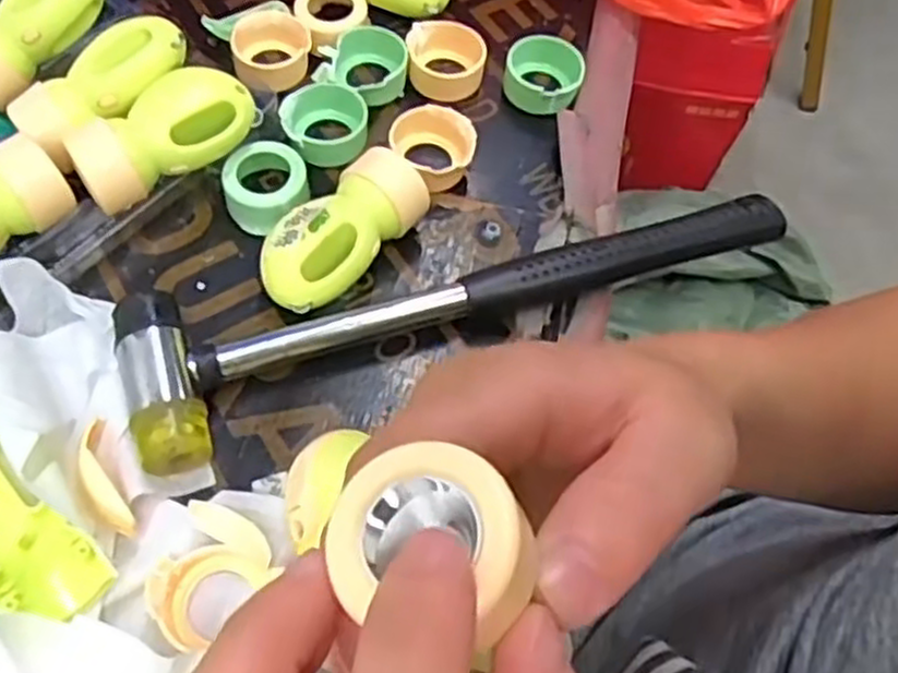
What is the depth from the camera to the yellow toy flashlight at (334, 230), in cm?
31.2
